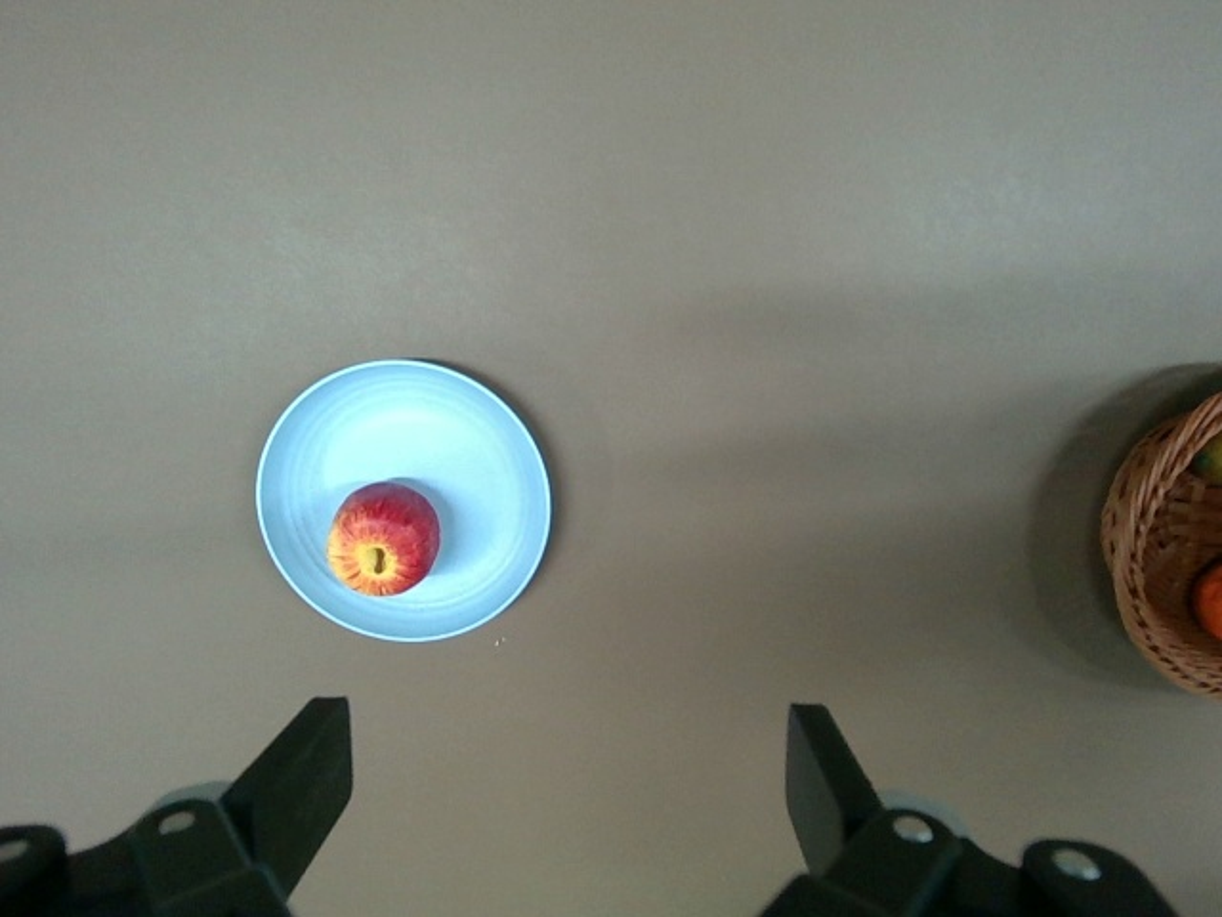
Query: Please check if the apple's width goes beyond 0.1 metres.
Result: no
Query: how far away is the apple from the camera in this shot
Answer in a sentence.
Result: The depth of the apple is 0.462 metres.
Query: From where this photo was taken, how far away is the plate? Answer in a sentence.
Result: The plate appears at a camera distance of 0.516 metres.
